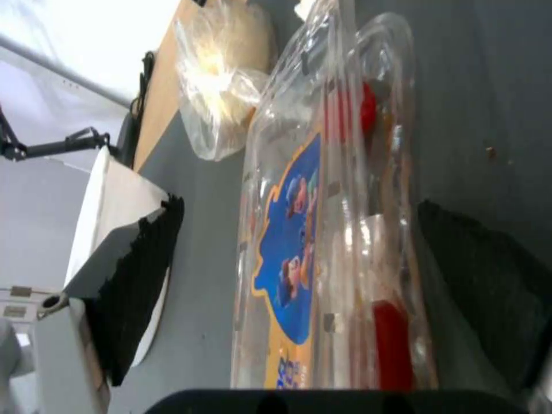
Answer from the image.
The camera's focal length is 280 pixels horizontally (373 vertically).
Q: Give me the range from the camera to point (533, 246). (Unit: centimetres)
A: It's 9.8 cm away.
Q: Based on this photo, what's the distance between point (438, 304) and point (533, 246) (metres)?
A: 0.035 m or so.
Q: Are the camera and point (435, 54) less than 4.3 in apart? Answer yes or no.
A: No
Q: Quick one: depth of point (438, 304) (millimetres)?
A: Somewhere near 116 mm.
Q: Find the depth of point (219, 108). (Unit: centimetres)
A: I'd estimate 23.7 cm.
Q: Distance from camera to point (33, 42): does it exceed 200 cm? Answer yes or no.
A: No
